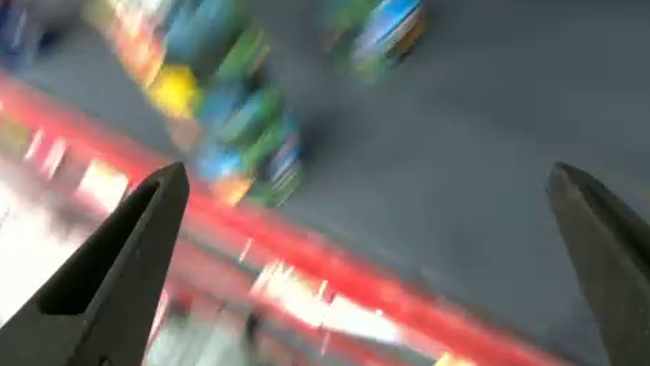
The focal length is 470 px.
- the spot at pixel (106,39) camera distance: 48.5 centimeters
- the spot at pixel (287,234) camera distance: 33.1 centimeters
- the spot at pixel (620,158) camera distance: 32.3 centimeters
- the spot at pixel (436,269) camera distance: 29.8 centimeters
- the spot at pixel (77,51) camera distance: 48.1 centimeters
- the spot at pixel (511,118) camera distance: 35.2 centimeters
